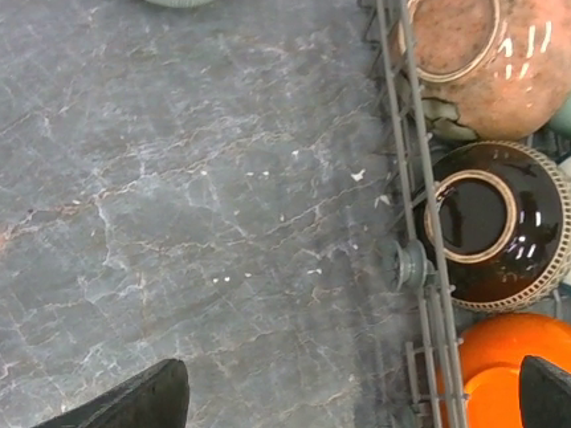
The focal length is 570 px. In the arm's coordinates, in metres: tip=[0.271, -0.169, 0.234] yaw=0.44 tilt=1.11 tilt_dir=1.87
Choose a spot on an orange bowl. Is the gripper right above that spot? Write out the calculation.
Orange bowl: pixel (512, 337)
Spot straight below the gripper: (257, 399)
Offset right in the picture ≈ 0.138 m
Offset up in the picture ≈ 0.033 m
Picture right, in the arm's axes = (cos(yaw), sin(yaw)) = (cos(0.44), sin(0.44)) = (0.905, 0.426)
Picture up, in the arm's axes = (-sin(yaw), cos(yaw)) = (-0.426, 0.905)
Move = offset right * picture right + offset up * picture up = 0.138 * (0.905, 0.426) + 0.033 * (-0.426, 0.905) = (0.111, 0.089) m
Target = tip + move = (0.271, -0.169) + (0.111, 0.089) = (0.382, -0.080) m
Distance to move = sqrt(0.111^2 + 0.089^2) = 0.142 m
Lined up (within 0.02 m)? 0.142 >= 0.02, so no
